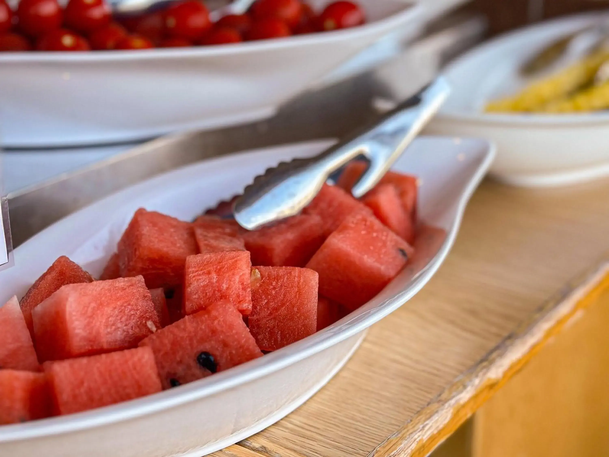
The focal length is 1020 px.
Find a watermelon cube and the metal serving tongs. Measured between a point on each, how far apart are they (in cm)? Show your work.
Watermelon cube: pixel (94, 318), depth ~ 38.8 cm
Metal serving tongs: pixel (319, 168), depth ~ 48.5 cm
Difference in the image plane ~ 10.7 cm
Depth difference = 48.5 - 38.8 = 9.7 cm
Straight-line distance = sqrt(difference in the image plane**2 + depth difference**2) = sqrt(10.7**2 + 9.7**2) = 14.4 cm
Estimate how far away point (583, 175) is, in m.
0.648
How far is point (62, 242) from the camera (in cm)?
45.7
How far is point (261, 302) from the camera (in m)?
0.414
